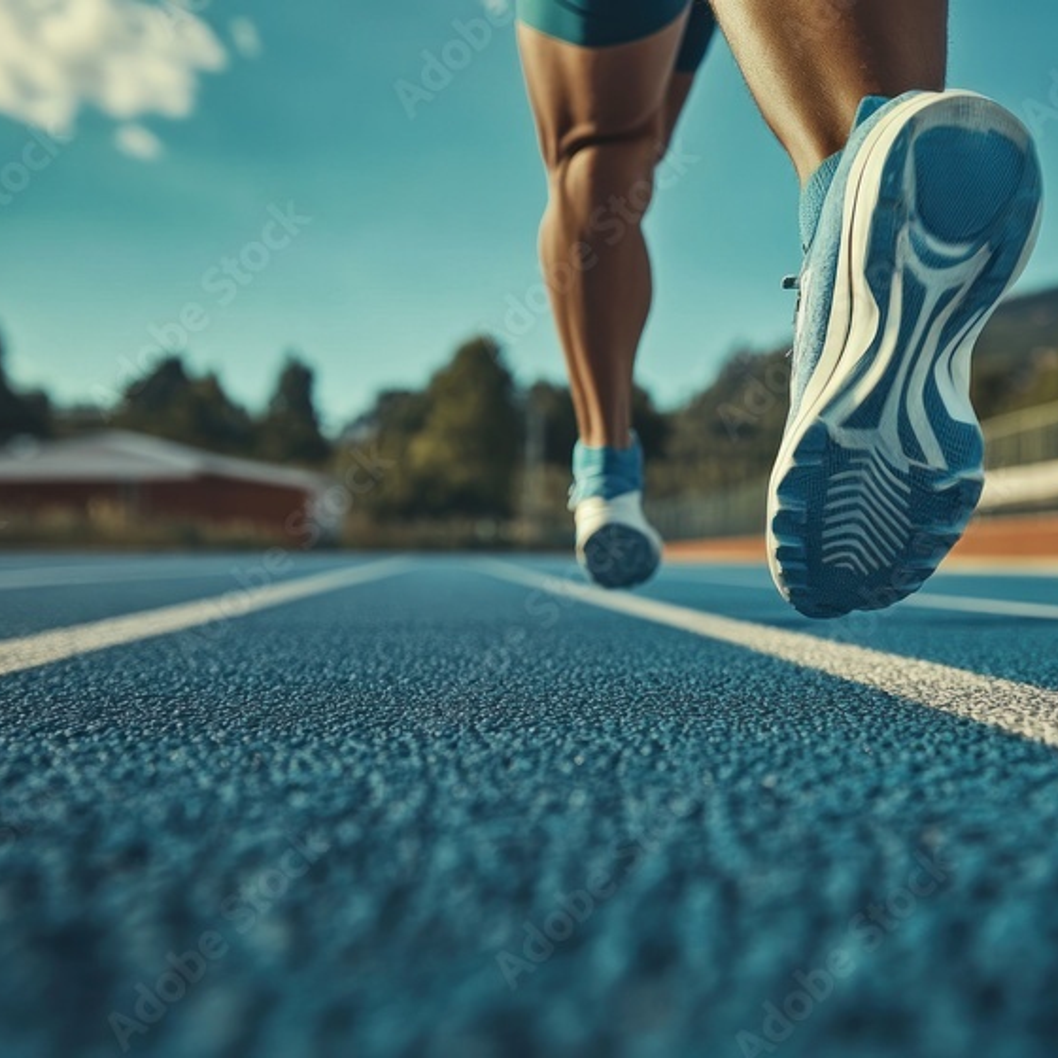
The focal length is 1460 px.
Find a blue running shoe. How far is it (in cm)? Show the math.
Position in the image: (896, 346)
Edge pixels: (836, 614), (953, 93)
Size in pixels = √((953 − 836)² + (614 − 93)²) = 534 px
Real size ≈ 28.0 cm
Distance = focal length × real size ÷ size in pixels = 1460 × 28.0 ÷ 534 = 76.6 cm
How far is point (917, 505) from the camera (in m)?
0.77
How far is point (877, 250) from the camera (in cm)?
76.1
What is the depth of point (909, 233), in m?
0.76
